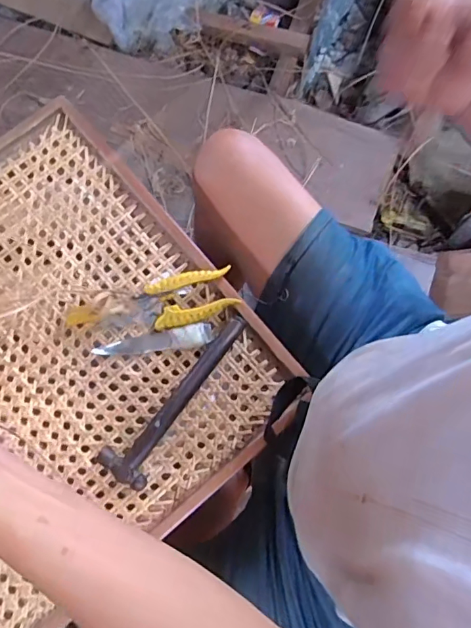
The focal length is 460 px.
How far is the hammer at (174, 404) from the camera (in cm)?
50.2
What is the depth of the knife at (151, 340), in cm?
51.4
